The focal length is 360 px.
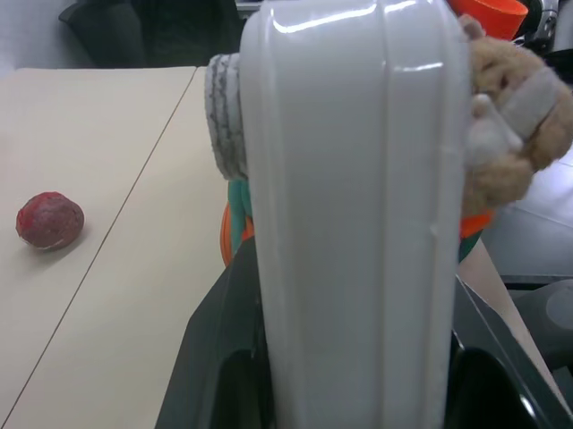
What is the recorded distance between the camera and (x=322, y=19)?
0.058 metres

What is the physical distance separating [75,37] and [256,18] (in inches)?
40.84

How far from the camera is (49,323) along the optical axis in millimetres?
324

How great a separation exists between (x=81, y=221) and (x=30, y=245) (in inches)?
2.09

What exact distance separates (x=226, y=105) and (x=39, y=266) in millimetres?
404

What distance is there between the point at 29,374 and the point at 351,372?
34.3 centimetres

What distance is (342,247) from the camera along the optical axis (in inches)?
2.31

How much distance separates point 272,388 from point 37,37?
3.350 feet

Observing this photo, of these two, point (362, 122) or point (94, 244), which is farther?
point (94, 244)

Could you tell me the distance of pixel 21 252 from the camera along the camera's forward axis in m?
0.383

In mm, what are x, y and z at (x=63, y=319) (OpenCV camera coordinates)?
(-209, 98, 327)

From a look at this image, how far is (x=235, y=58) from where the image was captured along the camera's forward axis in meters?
0.062

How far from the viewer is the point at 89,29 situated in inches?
35.12

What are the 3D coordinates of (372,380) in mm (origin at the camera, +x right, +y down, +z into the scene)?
(14, 28, 59)

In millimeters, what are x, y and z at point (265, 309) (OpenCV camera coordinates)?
(-4, 16, 60)

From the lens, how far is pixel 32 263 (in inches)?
14.68

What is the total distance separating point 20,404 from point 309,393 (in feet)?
1.076

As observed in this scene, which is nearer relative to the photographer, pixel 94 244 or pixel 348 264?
pixel 348 264

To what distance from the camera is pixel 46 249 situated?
38.2 cm

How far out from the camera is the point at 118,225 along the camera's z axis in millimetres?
410
